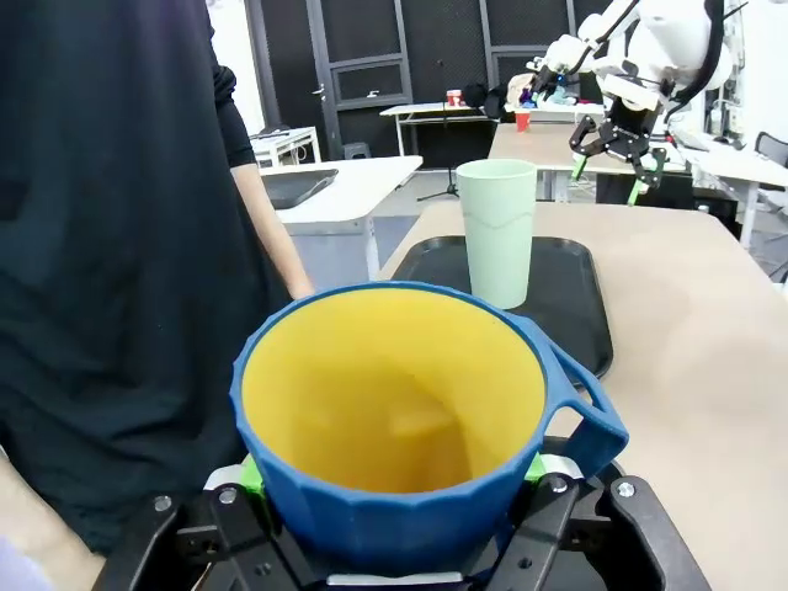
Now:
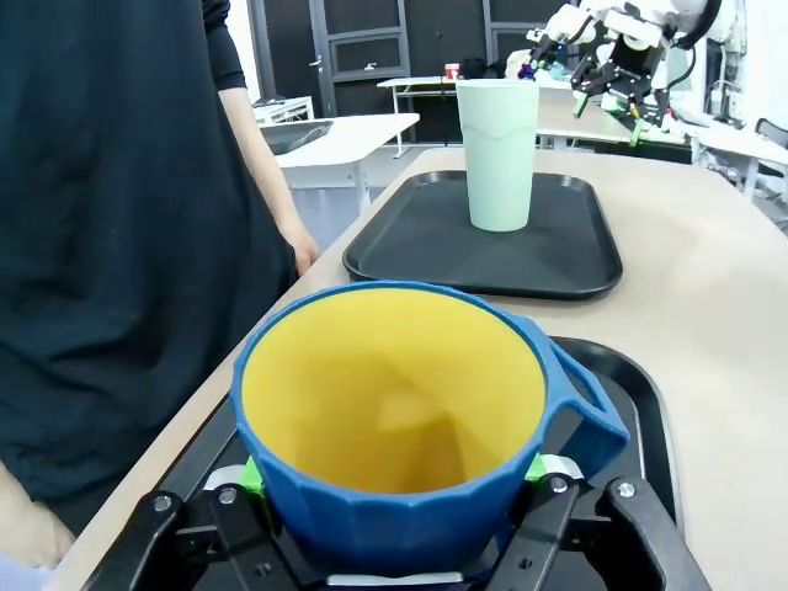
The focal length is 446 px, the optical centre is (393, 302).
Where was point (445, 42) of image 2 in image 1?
[446, 69]
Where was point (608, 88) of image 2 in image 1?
[607, 148]
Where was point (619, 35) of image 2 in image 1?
[618, 97]
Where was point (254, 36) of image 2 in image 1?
[256, 64]
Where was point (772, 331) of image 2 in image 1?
[752, 409]
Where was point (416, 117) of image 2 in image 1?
[420, 160]
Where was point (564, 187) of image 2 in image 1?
[562, 251]
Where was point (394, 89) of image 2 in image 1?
[397, 117]
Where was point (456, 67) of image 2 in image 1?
[457, 93]
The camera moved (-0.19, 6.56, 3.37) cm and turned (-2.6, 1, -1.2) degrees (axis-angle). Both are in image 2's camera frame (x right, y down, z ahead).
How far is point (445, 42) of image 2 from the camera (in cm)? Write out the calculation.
Same point in image 1: (446, 69)
Lens distortion: too large to triangulate
Depth ≈ 402.2 cm
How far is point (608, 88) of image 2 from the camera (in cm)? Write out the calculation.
Same point in image 1: (607, 148)
Lens distortion: too large to triangulate
Depth ≈ 55.4 cm
